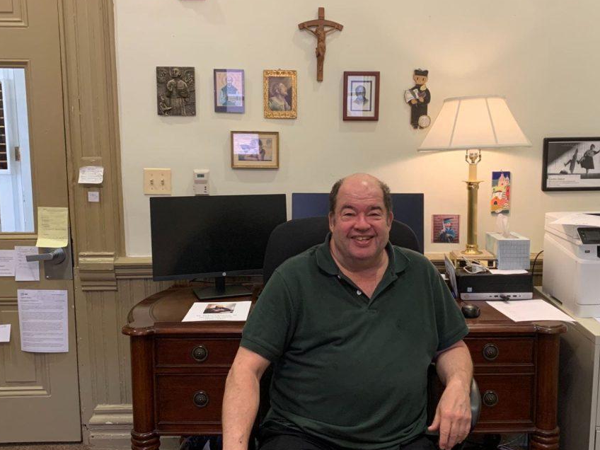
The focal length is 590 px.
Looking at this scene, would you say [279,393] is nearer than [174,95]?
Yes

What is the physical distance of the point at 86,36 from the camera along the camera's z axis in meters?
2.43

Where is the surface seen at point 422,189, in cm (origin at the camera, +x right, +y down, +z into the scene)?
(53, -15, 251)

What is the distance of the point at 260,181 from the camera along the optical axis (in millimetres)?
2499

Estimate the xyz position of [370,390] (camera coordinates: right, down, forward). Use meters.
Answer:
(0.18, 0.43, 1.54)

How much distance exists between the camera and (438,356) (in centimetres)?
167

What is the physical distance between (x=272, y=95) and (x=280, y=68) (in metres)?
0.12

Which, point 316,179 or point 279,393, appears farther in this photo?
point 316,179

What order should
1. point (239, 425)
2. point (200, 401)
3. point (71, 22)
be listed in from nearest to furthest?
point (239, 425)
point (200, 401)
point (71, 22)

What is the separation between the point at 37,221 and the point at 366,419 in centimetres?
170

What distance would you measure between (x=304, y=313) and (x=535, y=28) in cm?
166

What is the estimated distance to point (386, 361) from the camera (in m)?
1.55

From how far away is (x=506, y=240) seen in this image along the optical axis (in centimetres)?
219

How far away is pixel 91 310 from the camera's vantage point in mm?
2563

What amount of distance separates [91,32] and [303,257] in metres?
1.43

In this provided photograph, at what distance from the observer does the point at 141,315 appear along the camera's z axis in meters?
2.02

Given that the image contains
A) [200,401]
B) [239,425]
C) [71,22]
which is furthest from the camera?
[71,22]

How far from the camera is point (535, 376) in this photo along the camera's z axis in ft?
6.30

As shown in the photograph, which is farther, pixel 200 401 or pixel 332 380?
pixel 200 401

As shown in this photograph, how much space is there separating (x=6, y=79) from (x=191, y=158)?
2.72 ft

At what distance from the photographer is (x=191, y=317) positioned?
1.98 meters

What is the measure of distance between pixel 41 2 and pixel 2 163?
2.24 ft

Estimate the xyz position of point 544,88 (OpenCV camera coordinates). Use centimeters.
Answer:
(103, -58, 245)
